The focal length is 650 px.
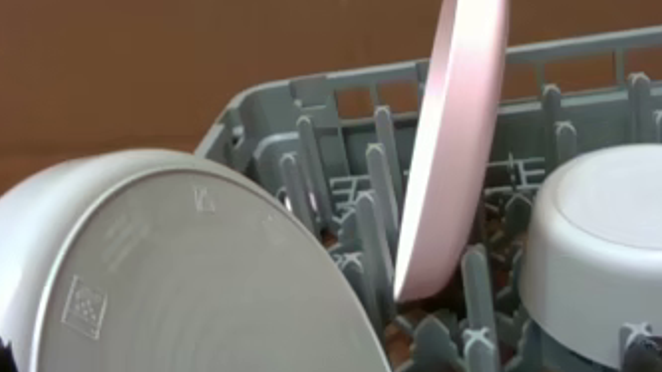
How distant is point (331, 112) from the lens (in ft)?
1.57

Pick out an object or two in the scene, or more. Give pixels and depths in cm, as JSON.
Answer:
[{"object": "grey-green plate", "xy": [183, 335], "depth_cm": 18.5}]

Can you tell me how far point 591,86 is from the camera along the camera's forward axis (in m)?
0.45

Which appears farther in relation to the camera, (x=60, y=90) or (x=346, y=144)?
(x=60, y=90)

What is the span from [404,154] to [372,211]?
5.55 inches

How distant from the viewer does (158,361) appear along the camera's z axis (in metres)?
0.17

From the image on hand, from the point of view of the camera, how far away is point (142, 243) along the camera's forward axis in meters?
0.18

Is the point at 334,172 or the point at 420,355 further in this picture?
the point at 334,172

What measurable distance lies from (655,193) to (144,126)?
22.17 inches

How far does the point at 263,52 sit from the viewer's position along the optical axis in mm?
634

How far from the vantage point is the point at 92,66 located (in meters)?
0.69

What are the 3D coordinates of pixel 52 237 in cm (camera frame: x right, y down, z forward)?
(-6.8, 1.2, 15.7)

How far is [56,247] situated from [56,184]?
2.5 cm

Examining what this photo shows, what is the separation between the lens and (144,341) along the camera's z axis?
17.1 cm

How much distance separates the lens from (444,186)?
0.25 metres

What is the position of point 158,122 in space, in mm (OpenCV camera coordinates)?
(-192, -71, 707)

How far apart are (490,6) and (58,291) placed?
181 mm

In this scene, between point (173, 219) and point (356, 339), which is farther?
point (356, 339)
